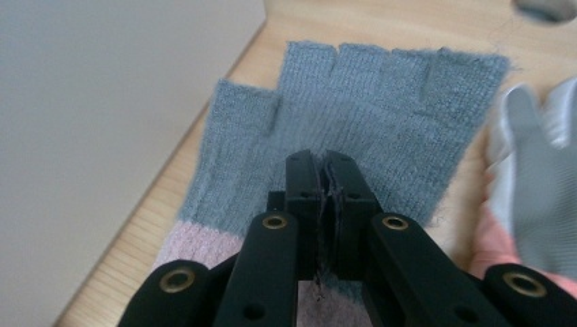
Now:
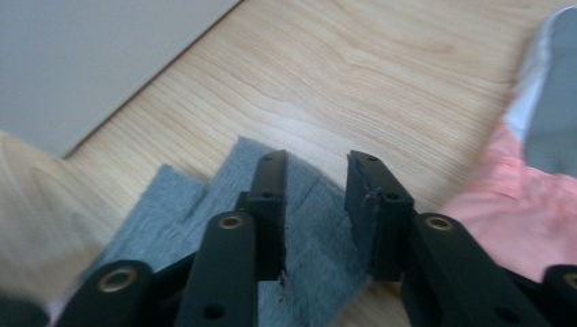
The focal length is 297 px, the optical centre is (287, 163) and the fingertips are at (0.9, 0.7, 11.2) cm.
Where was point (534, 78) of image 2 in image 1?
[506, 161]
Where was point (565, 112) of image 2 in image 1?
[540, 198]
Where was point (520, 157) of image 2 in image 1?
[514, 254]
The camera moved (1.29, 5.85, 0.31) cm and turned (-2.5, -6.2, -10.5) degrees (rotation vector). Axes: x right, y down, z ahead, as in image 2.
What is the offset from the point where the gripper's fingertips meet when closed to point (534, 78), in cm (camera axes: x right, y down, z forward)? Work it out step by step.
In image 1: (506, 161)
Lens distortion: small
With the camera's turn undone = (506, 161) rotated by (2.5, 6.2, 10.5) degrees = (557, 194)
Shift in y = 194 − 78 = 116 px
Pixels from centre = 194 − 163 = 31 px
Depth = (focal length × move down − pixels from centre × move ahead) ÷ shift = (297 × 5.85 − 31 × 0.31) ÷ 116 = (1737.45 − 9.61) ÷ 116 = 1727.84 ÷ 116 = 14.9 cm
Right of the camera = (x − centre x) × depth ÷ focal length = (534 − 287) × 14.9 ÷ 297 = 12.4 cm
Down from the camera = (y − centre y) × depth ÷ focal length = (78 − 163) × 14.9 ÷ 297 = -4.3 cm
Offset = (right, down, depth) − fingertips = (12.4, -4.3, 14.9) − (0.9, 0.7, 11.2) = (11.5, -5.0, 3.7) cm
Between the fingers? no
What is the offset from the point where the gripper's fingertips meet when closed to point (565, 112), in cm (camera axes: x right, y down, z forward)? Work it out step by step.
In image 1: (540, 198)
Lens distortion: small
With the camera's turn undone = (540, 198) rotated by (2.5, 6.2, 10.5) degrees = (588, 241)
Shift in y = 241 − 112 = 129 px
Pixels from centre = 241 − 163 = 78 px
Depth = (focal length × move down − pixels from centre × move ahead) ÷ shift = (297 × 5.85 − 78 × 0.31) ÷ 129 = (1737.45 − 24.18) ÷ 129 = 1713.27 ÷ 129 = 13.3 cm
Right of the camera ≈ 12.6 cm
Down from the camera ≈ -2.3 cm
Offset = (right, down, depth) − fingertips = (12.6, -2.3, 13.3) − (0.9, 0.7, 11.2) = (11.7, -3.0, 2.1) cm
Between the fingers? no
